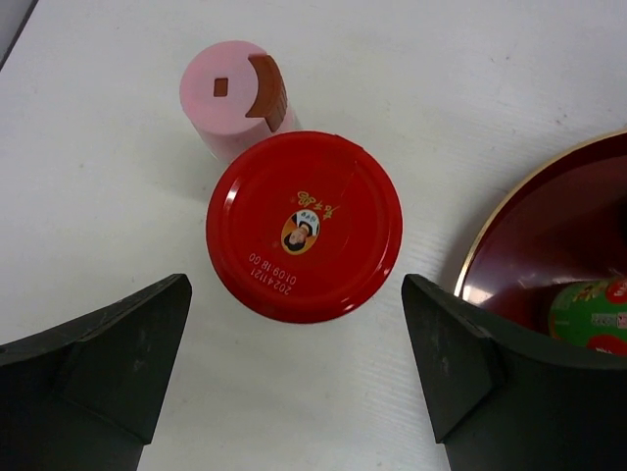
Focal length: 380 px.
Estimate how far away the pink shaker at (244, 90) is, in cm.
16.7
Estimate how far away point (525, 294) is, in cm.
24.3
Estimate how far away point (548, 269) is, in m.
0.244
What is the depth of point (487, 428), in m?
0.079
